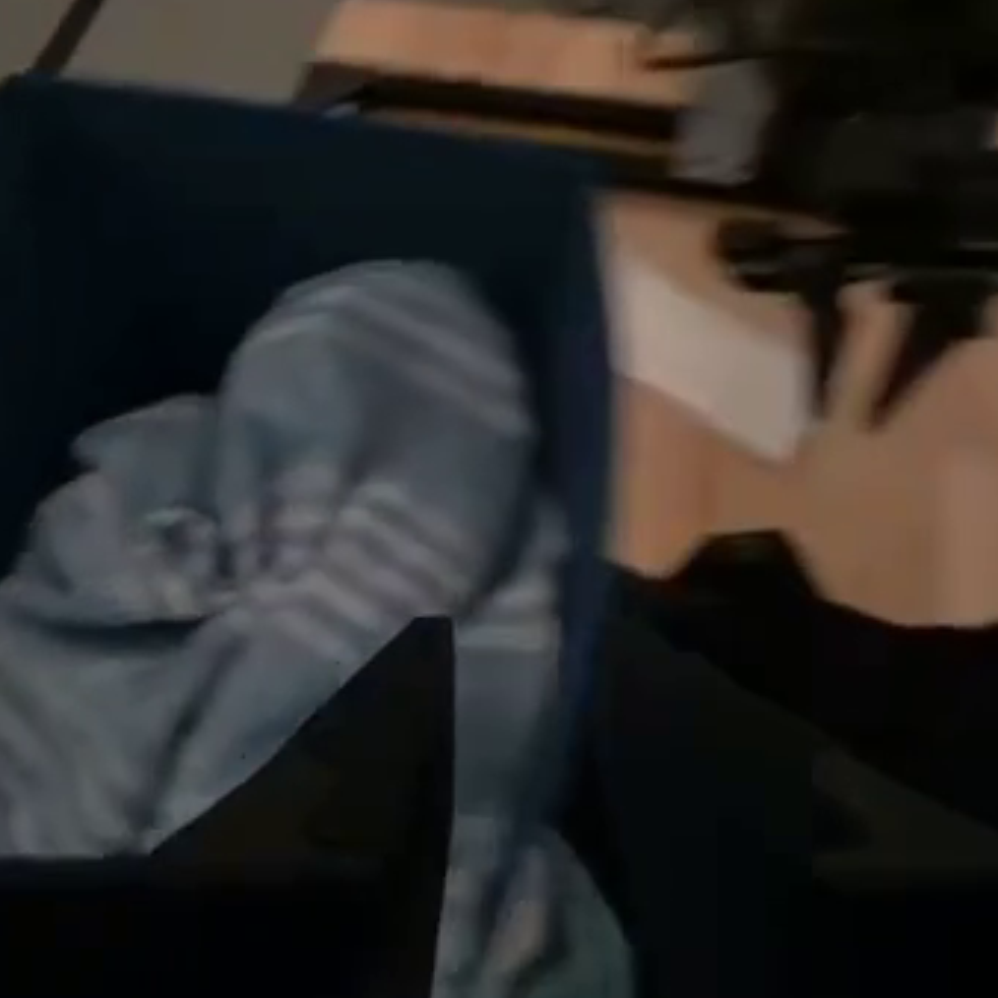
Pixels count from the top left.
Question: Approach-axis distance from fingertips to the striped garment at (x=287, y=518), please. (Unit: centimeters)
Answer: roughly 25.9 cm

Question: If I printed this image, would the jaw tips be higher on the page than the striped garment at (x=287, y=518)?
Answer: no

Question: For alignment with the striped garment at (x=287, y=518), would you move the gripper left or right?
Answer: left

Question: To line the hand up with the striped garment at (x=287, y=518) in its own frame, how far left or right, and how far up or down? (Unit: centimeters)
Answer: left by 7.2 cm, then down by 8.4 cm

